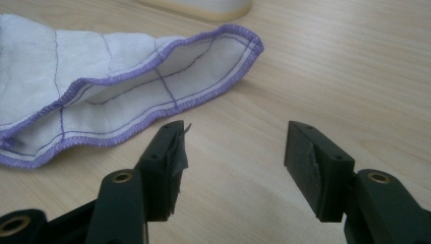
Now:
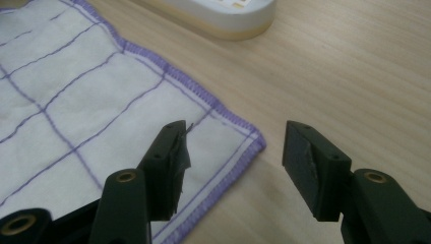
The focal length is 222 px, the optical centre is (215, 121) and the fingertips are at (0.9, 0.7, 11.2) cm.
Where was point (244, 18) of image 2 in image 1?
[228, 1]
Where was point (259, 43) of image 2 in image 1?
[245, 21]
